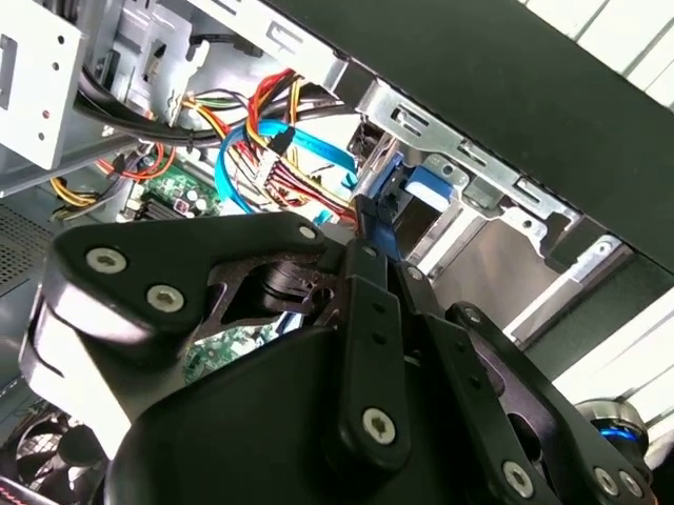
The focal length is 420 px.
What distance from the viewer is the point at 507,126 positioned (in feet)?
0.414

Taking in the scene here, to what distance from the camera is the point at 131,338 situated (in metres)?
0.067

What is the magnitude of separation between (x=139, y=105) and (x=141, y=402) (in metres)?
0.256

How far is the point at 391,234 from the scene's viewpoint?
0.486 feet

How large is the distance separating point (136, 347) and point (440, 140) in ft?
0.359

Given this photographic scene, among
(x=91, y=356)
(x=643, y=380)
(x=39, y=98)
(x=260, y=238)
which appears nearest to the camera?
(x=91, y=356)

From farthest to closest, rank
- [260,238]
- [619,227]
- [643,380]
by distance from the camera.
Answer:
[643,380] → [619,227] → [260,238]

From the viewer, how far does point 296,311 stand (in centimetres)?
11.6

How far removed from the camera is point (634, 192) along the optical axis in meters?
0.128

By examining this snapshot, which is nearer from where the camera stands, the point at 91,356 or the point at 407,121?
the point at 91,356

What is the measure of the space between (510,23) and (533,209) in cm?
6.0

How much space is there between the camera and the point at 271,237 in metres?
0.104

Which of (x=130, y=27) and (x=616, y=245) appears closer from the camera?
(x=616, y=245)

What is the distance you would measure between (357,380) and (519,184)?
10.0cm

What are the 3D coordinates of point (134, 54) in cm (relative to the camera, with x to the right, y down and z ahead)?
(-14.6, -14.3, 29.9)

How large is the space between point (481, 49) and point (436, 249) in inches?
3.04

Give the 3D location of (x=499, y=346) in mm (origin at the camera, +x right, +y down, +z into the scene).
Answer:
(45, 26, 113)

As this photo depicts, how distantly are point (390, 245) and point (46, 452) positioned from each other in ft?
1.182

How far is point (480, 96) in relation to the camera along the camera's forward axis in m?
0.124

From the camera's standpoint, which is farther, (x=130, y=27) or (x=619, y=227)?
(x=130, y=27)

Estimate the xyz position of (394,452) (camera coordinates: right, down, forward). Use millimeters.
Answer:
(9, 30, 61)

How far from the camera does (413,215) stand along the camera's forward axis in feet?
0.548

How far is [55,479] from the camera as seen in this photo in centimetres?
32.6
